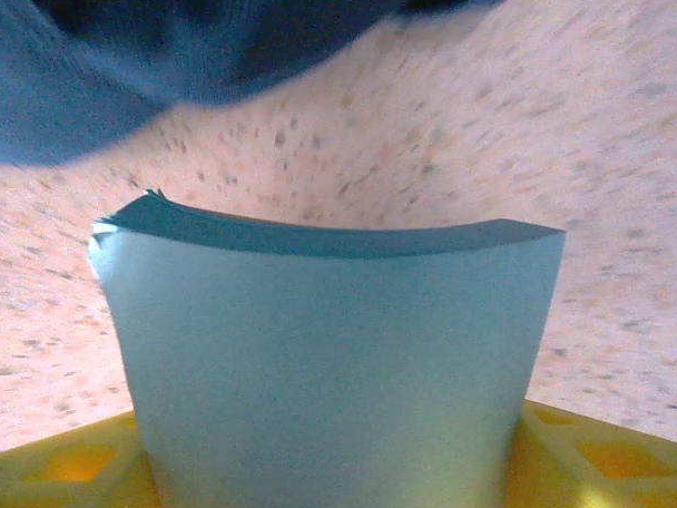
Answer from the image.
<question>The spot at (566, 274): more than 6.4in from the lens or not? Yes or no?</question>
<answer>no</answer>
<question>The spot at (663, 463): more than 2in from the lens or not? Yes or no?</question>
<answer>yes</answer>
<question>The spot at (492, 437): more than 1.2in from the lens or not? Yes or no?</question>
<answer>yes</answer>
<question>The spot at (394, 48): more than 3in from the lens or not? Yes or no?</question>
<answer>yes</answer>
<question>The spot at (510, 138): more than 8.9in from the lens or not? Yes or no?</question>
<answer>no</answer>
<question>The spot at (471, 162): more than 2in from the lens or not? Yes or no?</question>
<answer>yes</answer>
